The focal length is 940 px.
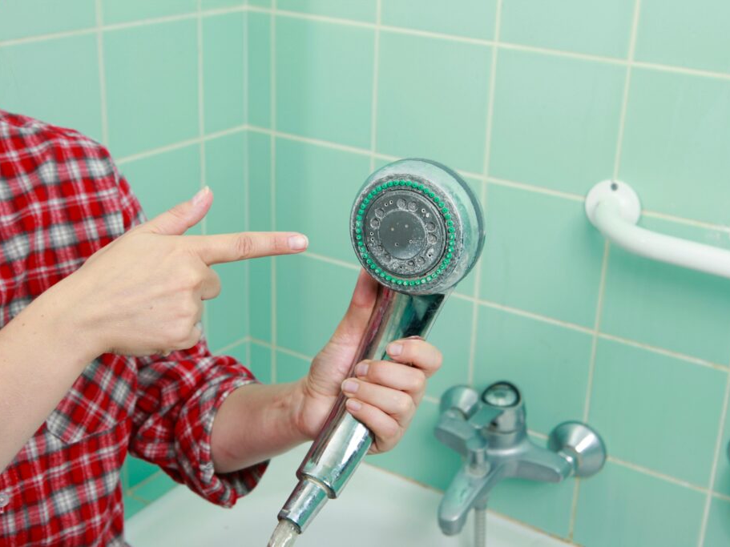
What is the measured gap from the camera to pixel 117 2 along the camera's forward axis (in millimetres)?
1052

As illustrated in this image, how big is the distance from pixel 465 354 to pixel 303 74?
42 centimetres

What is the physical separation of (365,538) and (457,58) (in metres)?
0.63

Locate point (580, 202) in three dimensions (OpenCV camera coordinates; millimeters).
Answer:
(243, -80, 1054)

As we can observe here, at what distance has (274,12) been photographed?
1218mm

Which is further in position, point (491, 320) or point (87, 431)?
point (491, 320)

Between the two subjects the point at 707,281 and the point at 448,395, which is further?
the point at 448,395

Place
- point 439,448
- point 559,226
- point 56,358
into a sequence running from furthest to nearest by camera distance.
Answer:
point 439,448 > point 559,226 > point 56,358

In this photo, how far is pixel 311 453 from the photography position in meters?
0.65

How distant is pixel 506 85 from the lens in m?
1.07

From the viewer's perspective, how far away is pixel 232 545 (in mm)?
1222

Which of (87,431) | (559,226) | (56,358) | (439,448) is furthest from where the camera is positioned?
(439,448)

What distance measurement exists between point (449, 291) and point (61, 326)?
275 mm

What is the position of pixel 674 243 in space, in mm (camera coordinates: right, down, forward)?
(307, -30, 928)

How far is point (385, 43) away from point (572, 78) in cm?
24

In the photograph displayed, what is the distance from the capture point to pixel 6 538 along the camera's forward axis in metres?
0.85

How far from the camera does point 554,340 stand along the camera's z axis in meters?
1.12

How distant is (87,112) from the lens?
3.46ft

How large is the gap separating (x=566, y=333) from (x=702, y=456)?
0.20 metres

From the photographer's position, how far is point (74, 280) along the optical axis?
2.20 feet

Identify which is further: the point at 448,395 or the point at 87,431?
the point at 448,395

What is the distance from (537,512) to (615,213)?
1.40 ft

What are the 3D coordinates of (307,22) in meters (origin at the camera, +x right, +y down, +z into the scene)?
(-0.07, -0.32, 1.20)
